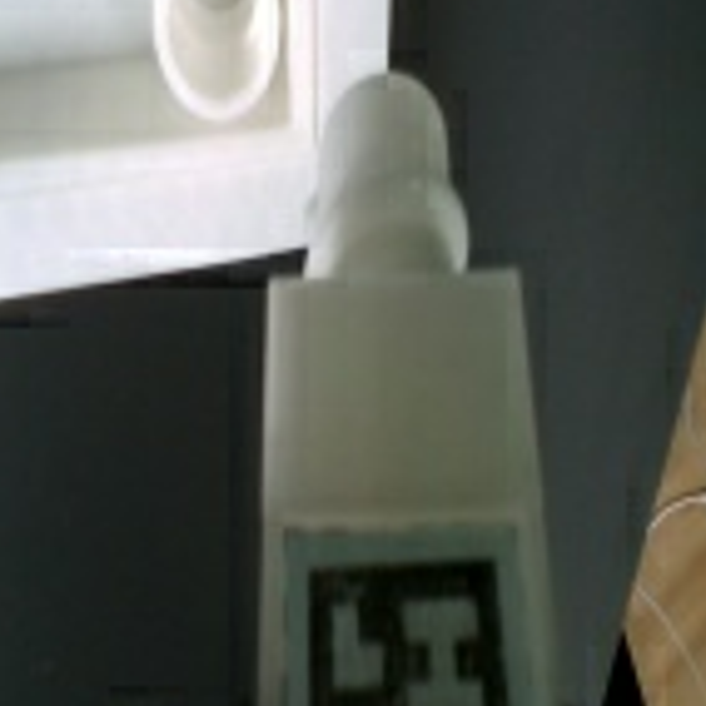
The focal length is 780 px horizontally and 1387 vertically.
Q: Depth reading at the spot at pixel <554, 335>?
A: 31.3 cm
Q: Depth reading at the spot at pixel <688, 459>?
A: 139.7 cm
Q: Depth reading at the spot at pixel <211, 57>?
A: 22.1 cm
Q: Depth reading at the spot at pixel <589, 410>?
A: 33.4 cm
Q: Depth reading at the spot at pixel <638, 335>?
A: 32.1 cm
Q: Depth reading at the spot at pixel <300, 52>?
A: 21.1 cm
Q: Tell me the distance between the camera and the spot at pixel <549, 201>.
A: 28.5 cm
